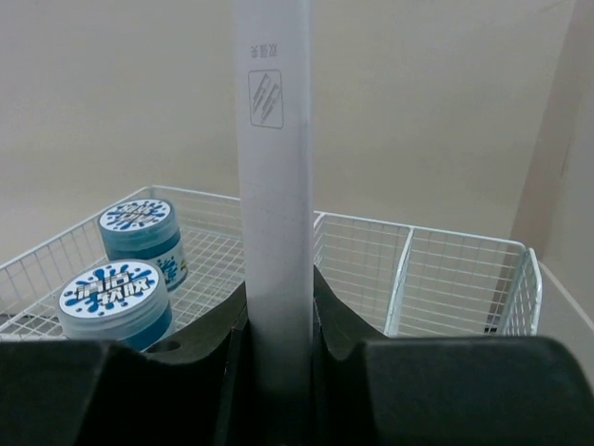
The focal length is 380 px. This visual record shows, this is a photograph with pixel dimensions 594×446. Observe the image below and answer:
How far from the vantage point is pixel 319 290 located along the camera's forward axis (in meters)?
0.112

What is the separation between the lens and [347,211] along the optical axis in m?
0.478

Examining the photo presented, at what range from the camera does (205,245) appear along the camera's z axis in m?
0.492

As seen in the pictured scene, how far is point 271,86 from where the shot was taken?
0.253ft

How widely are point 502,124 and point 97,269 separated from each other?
16.66 inches

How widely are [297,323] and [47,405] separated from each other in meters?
0.068

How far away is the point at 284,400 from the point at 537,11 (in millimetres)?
445

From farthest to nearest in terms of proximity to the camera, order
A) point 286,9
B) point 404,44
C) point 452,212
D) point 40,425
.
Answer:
1. point 452,212
2. point 404,44
3. point 286,9
4. point 40,425

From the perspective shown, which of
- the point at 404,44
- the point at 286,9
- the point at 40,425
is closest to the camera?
the point at 40,425

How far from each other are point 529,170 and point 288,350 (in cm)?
44.6

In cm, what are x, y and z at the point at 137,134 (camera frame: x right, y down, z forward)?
(-19.2, -10.6, 45.2)

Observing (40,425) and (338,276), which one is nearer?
(40,425)

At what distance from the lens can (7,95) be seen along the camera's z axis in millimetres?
441

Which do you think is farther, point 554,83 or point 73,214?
point 73,214

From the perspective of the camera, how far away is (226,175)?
0.468 metres

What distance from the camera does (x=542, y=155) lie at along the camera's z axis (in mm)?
422

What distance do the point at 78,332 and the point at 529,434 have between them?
24.8 cm

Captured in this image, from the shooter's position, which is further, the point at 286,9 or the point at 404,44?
the point at 404,44

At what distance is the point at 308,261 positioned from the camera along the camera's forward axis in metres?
0.091

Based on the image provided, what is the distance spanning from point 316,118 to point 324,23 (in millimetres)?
97

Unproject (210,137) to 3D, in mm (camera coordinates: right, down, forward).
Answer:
(-103, -101, 447)

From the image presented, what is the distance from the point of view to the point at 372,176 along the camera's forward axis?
454mm

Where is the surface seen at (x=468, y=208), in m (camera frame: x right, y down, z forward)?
(0.212, -0.018, 0.462)
